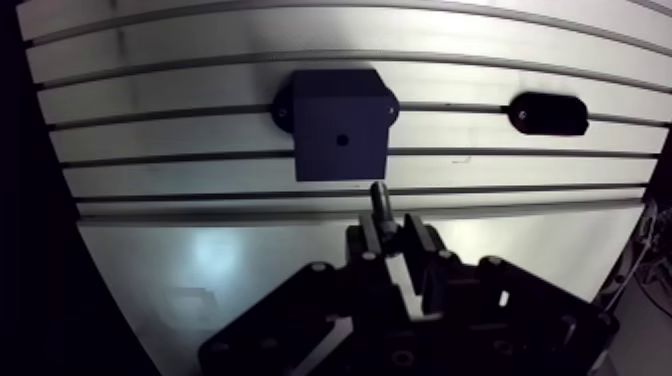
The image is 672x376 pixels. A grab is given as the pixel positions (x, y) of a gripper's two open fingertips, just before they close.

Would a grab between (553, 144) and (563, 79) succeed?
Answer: Yes

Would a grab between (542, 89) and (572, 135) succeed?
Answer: No

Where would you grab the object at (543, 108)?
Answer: [[548, 145], [554, 78]]

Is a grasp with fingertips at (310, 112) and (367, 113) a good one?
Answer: No

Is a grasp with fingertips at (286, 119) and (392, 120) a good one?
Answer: Yes

